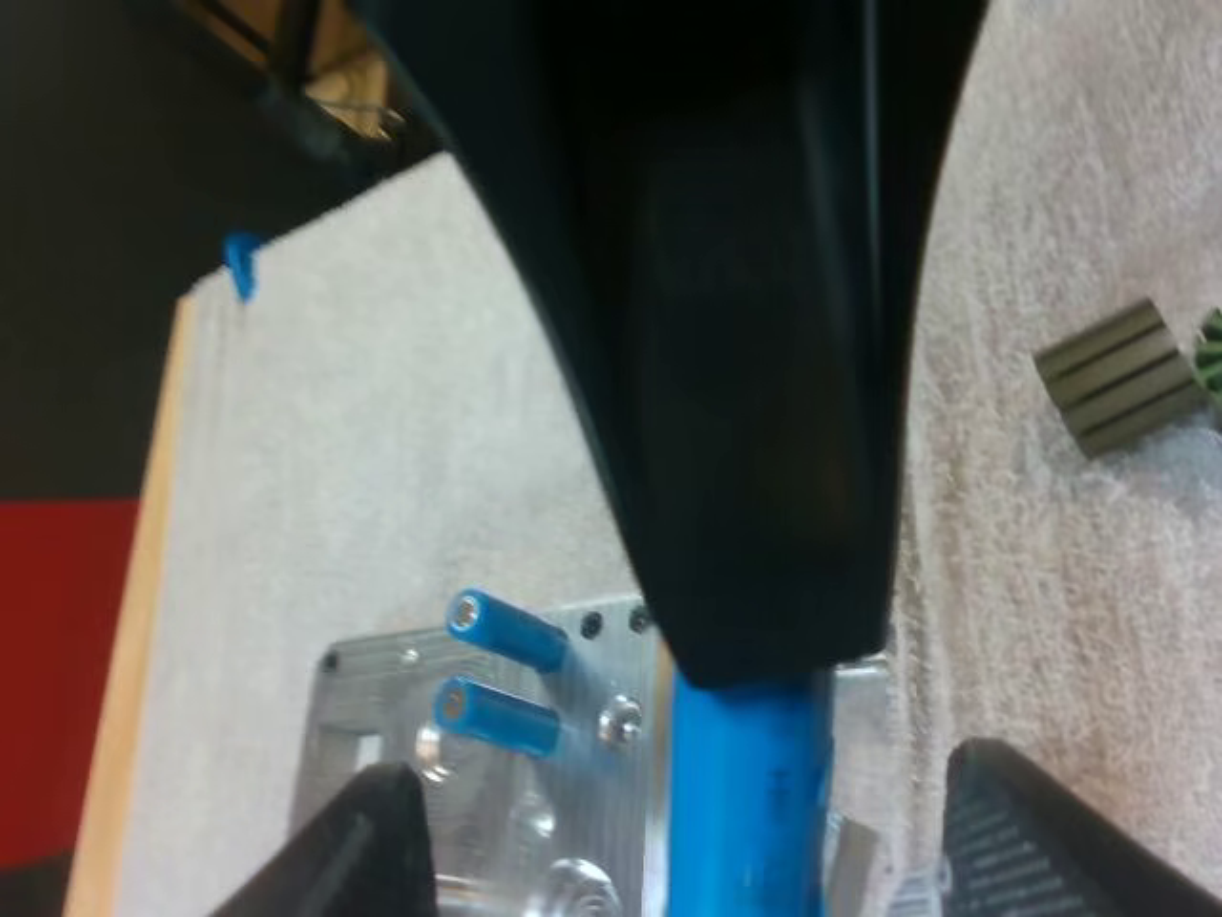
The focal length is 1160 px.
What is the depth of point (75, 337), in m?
1.06
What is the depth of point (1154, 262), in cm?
41.1
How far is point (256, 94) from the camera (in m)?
1.02
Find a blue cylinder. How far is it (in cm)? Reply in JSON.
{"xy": [468, 707], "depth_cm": 38.5}
